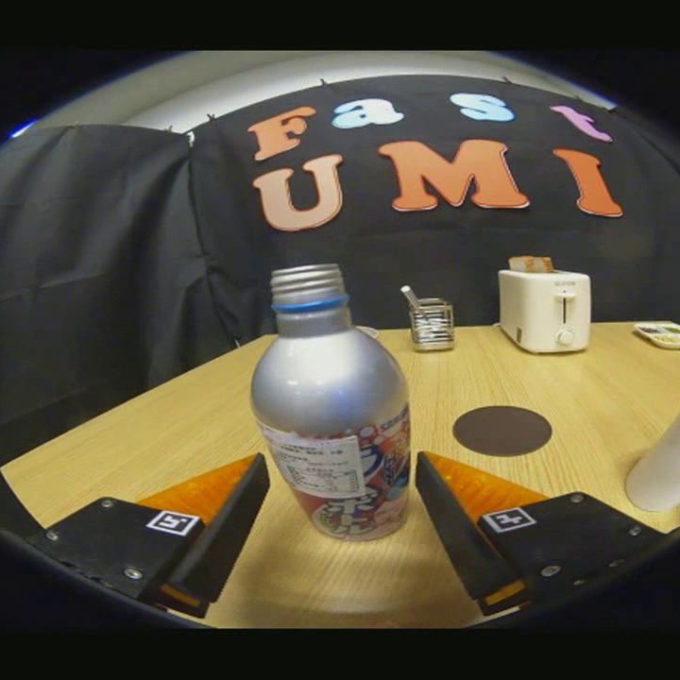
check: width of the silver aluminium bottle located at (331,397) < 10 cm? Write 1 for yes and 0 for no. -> 1
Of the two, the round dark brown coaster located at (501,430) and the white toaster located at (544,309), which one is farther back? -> That would be the white toaster.
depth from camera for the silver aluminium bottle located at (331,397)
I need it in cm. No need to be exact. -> 11 cm, roughly.
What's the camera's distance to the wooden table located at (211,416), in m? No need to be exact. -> Roughly 0.39 m from the viewpoint.
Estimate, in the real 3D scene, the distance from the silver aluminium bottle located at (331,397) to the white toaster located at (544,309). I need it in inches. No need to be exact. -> Best guess: 17 in.
